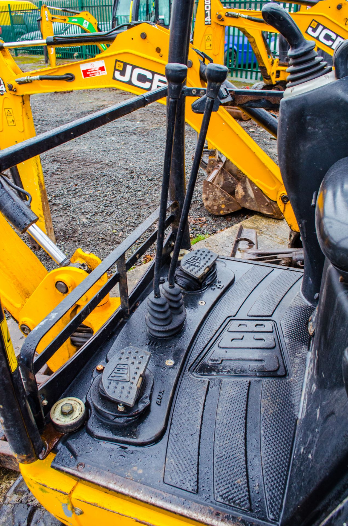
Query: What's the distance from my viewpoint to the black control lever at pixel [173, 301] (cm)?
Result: 121 centimetres.
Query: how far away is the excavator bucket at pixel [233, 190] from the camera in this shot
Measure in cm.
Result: 278 centimetres.
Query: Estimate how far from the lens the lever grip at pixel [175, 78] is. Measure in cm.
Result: 97 centimetres.
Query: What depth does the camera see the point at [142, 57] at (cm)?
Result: 197 centimetres.
